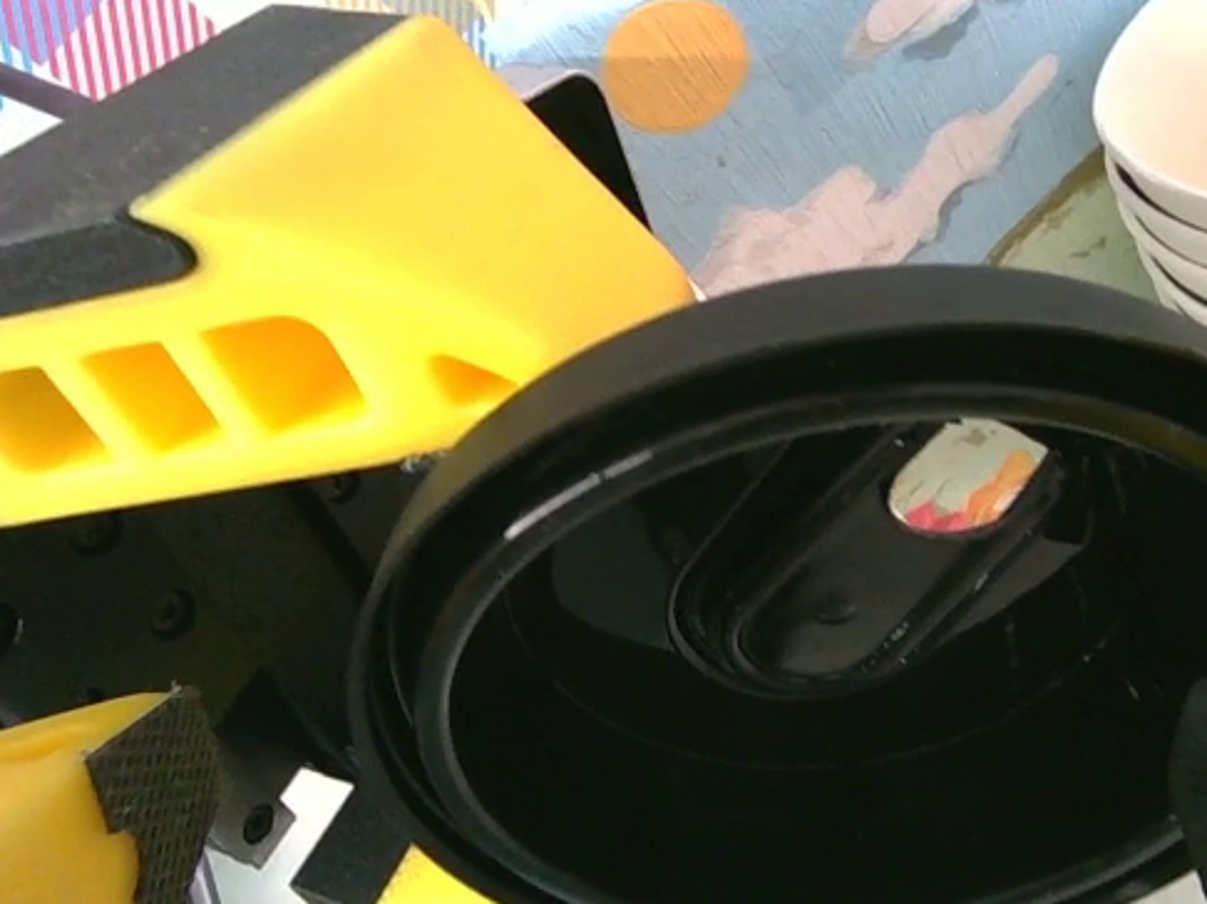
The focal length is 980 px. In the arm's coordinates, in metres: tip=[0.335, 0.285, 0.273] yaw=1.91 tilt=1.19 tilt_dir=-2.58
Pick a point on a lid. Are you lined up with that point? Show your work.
Lid: at (714, 704)
Where the gripper would land if lowered straight down: (827, 818)
Gap right in the image ≈ -0.008 m
Gap up in the image ≈ 0.011 m
Image right, in the arm's axes = (cos(yaw), sin(yaw)) = (cos(1.91), sin(1.91)) = (-0.333, 0.943)
Image up, in the arm's axes = (-sin(yaw), cos(yaw)) = (-0.943, -0.333)
Move = gap right × image right + gap up × image up = -0.008 × (-0.333, 0.943) + 0.011 × (-0.943, -0.333) = (-0.008, -0.011) m
Goal = tip + move = (0.335, 0.285) + (-0.008, -0.011) = (0.327, 0.274) m
Distance to move = √((-0.008)² + (-0.011)²) = 0.014 m
Lined up (within 0.02 m)? 0.014 < 0.02, so yes
